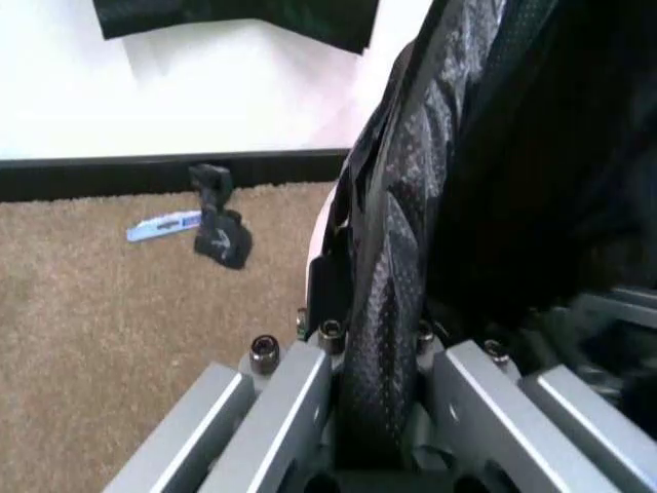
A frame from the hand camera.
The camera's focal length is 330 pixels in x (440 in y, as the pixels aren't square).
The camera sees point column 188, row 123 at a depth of 18.3 inches.
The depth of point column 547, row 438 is 2.5 inches.
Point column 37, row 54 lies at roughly 14.2 inches from the camera.
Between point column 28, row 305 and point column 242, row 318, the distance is 9.8 inches.
